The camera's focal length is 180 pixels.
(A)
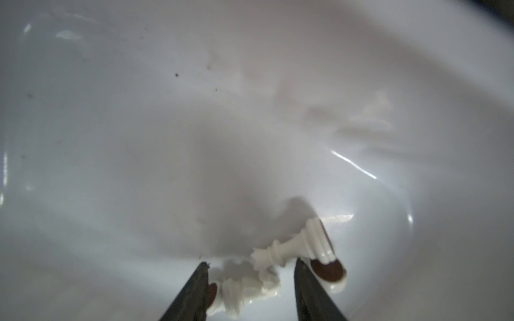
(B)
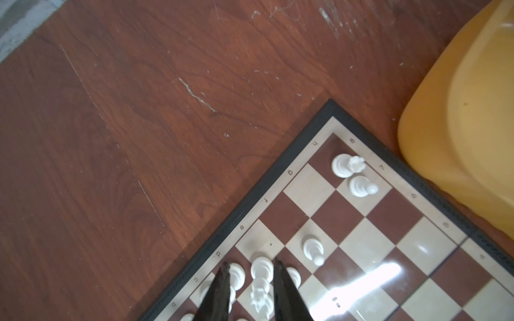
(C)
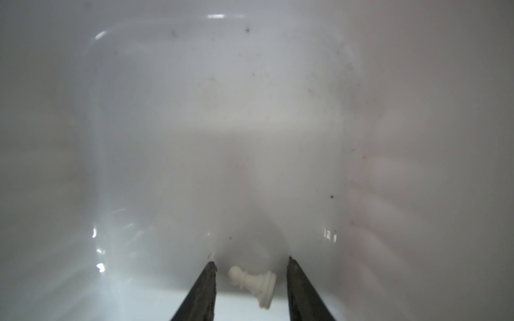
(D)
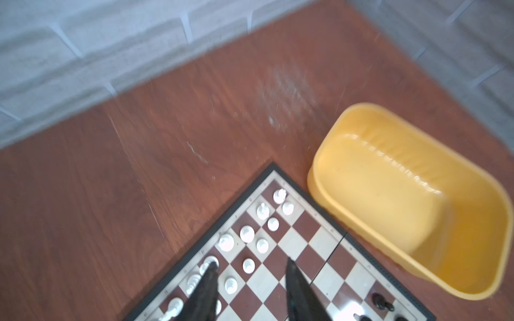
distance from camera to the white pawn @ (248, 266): 10 inches
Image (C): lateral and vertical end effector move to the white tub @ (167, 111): Left: 2 inches, up: 3 inches
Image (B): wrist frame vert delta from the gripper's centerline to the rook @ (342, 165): Up: 1 inch
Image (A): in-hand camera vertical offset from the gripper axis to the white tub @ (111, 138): Up: 2 inches
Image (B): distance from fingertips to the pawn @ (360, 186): 4 inches
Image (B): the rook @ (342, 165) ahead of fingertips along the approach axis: 3 inches
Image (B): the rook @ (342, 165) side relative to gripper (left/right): Right
